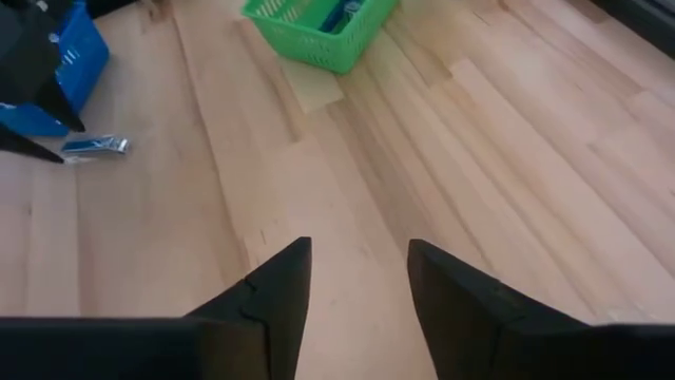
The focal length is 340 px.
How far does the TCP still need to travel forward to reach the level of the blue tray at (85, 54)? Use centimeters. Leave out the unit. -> 30.4
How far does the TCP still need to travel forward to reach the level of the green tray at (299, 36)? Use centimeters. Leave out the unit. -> 23.5
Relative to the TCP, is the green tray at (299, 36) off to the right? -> No.
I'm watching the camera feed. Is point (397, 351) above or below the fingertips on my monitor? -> Below.
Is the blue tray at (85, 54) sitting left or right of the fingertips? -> left
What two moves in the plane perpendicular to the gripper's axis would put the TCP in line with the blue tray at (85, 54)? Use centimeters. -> left: 28.3 / up: 6.6
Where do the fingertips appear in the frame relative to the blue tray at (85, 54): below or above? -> Below.
